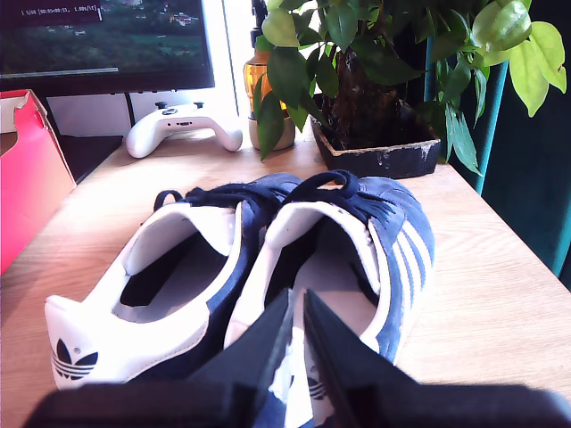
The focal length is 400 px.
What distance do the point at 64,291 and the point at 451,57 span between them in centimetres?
43.3

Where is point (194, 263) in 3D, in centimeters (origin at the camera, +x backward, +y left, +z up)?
(-28.2, 6.7, -3.4)

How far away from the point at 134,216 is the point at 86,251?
0.210 ft

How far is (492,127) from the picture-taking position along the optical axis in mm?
520

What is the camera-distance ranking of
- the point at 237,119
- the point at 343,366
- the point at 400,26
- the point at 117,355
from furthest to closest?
1. the point at 237,119
2. the point at 400,26
3. the point at 117,355
4. the point at 343,366

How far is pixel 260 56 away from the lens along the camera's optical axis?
0.459 m

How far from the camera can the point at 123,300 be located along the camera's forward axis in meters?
0.243

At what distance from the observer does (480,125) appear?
1.708 feet

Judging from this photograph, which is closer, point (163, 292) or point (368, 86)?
point (163, 292)

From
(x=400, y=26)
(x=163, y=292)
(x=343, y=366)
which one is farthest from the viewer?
(x=400, y=26)

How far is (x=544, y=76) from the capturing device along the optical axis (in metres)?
0.384

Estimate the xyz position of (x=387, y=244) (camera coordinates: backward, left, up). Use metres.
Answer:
(-0.213, -0.051, -0.016)

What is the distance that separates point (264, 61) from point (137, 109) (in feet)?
0.791

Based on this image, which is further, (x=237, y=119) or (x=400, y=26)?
(x=237, y=119)

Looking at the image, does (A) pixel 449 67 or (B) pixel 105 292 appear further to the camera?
(A) pixel 449 67

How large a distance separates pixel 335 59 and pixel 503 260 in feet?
0.861

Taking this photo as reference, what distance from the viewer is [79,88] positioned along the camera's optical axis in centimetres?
43.0

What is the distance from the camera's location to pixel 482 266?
324 millimetres

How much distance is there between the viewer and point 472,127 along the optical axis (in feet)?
1.664

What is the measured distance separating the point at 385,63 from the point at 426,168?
0.404 feet

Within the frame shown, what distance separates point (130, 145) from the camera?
54.9 centimetres

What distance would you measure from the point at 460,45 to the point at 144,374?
1.275 ft

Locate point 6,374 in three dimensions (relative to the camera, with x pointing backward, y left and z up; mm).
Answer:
(-265, 186, -105)
